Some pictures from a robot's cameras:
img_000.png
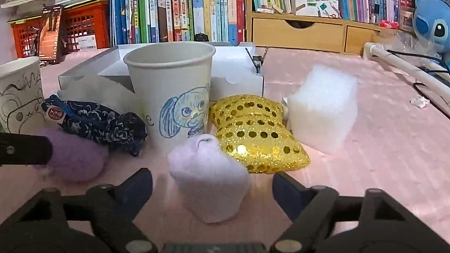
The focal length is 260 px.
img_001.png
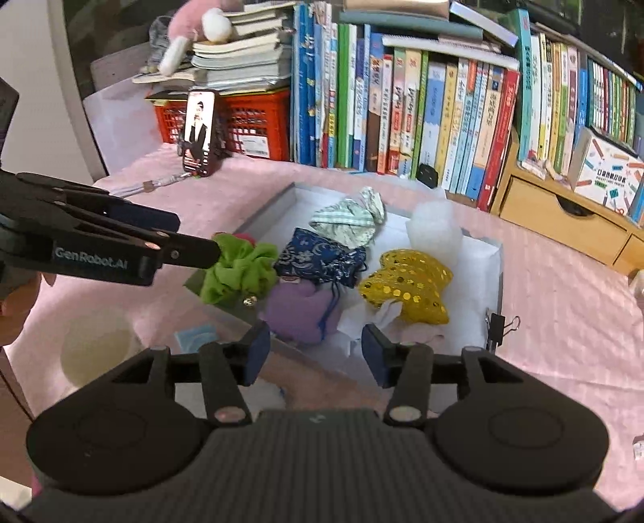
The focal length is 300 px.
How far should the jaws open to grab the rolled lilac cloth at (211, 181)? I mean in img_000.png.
About 6.0 centimeters.
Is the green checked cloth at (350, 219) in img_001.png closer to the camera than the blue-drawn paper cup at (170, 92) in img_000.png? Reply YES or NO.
NO.
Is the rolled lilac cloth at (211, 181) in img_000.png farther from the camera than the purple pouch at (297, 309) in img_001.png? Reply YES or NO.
NO.
